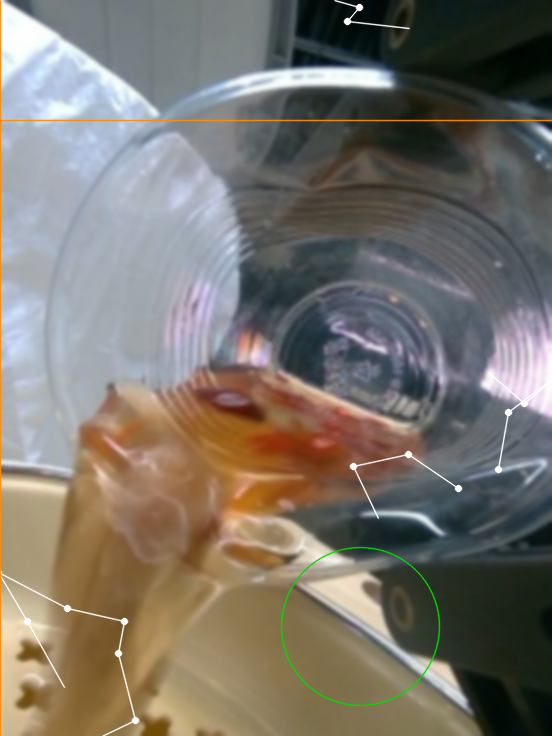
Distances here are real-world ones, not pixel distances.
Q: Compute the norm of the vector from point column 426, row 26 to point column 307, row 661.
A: 4.5 inches.
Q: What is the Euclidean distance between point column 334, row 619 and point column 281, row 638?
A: 0.6 inches.
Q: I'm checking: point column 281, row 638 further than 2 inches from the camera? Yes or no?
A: Yes.
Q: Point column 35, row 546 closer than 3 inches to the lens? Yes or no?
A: No.
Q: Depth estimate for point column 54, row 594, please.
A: 3.6 inches.
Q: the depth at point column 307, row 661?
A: 4.1 inches.
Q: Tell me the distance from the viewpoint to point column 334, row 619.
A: 3.5 inches.
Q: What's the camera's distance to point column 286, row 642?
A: 4.2 inches.
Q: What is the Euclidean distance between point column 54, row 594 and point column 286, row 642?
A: 2.0 inches.
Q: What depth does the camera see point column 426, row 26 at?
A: 2.6 inches.
